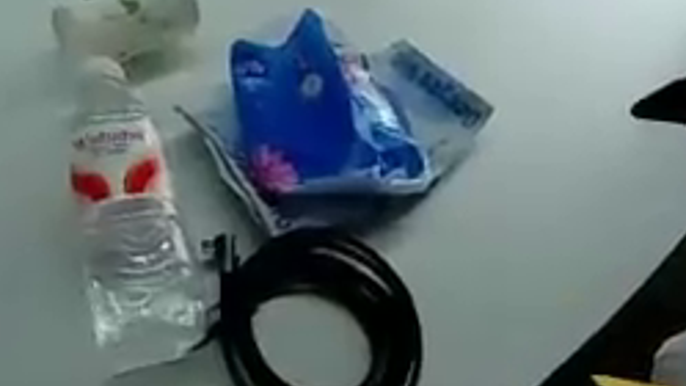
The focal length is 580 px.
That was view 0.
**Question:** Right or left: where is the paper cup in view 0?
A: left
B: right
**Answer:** A: left

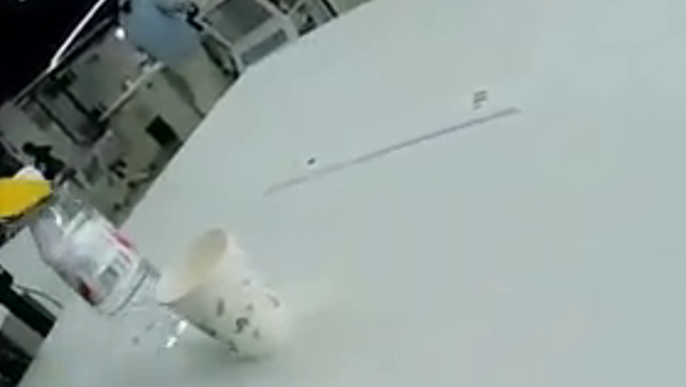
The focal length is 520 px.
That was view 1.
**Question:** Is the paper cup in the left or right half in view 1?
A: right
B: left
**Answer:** B: left

